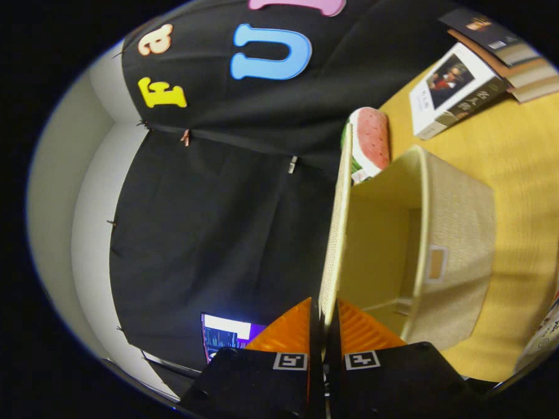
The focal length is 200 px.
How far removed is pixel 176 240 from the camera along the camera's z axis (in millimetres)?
1074

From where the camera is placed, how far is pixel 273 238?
1.11m

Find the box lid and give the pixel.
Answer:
(336,226)

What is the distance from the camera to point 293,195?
115.3 centimetres

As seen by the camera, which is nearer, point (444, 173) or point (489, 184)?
point (444, 173)

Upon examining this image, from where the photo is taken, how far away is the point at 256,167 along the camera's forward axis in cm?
118.2

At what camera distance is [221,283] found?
3.390 feet

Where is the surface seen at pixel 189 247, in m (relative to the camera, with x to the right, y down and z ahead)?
(-0.529, 0.236, 1.070)

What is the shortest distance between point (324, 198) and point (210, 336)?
1073mm

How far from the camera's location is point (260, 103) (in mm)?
829

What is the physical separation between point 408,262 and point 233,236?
928 mm

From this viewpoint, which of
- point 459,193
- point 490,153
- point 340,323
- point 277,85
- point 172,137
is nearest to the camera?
point 340,323

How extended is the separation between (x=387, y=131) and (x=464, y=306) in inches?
21.99

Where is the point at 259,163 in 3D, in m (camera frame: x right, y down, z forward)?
(-0.130, -0.315, 1.187)

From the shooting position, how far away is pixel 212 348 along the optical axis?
30.37 inches

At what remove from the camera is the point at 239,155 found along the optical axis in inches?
47.07

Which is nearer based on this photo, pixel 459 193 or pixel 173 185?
pixel 459 193

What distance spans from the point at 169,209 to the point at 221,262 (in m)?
0.48
